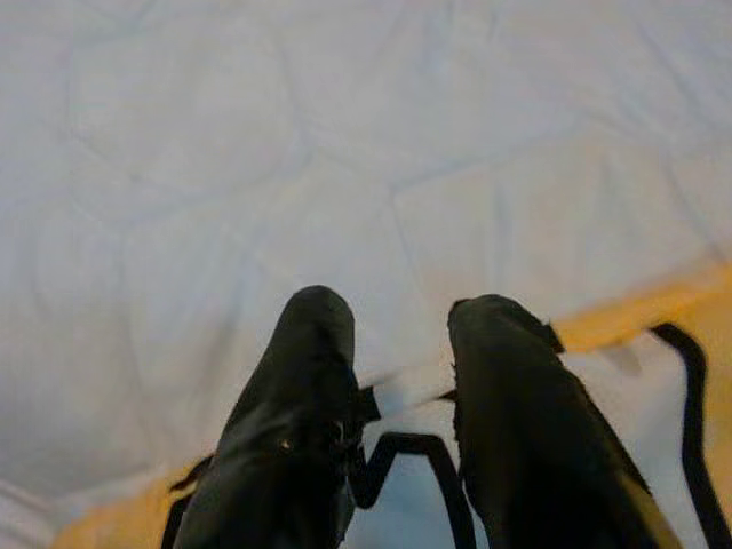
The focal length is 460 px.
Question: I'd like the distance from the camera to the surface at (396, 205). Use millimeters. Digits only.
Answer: 180

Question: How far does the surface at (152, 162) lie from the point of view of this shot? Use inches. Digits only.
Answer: 7.7

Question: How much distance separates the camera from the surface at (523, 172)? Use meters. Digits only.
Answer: 0.183

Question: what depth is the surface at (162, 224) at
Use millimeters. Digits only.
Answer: 184

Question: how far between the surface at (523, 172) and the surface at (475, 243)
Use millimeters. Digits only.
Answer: 38

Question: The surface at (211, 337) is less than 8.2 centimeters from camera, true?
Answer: no

